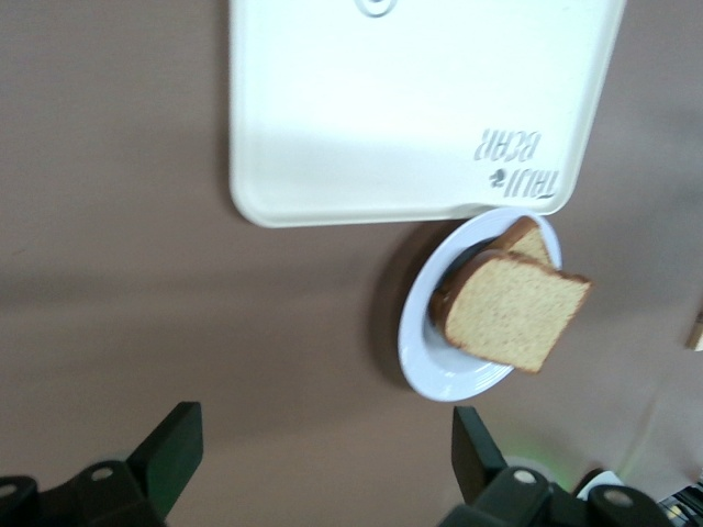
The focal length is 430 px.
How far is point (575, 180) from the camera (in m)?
0.470
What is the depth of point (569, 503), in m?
0.105
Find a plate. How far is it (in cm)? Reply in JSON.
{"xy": [441, 372], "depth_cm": 45.5}
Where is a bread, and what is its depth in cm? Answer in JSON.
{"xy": [506, 306], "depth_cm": 40.3}
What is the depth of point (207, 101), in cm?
28.1
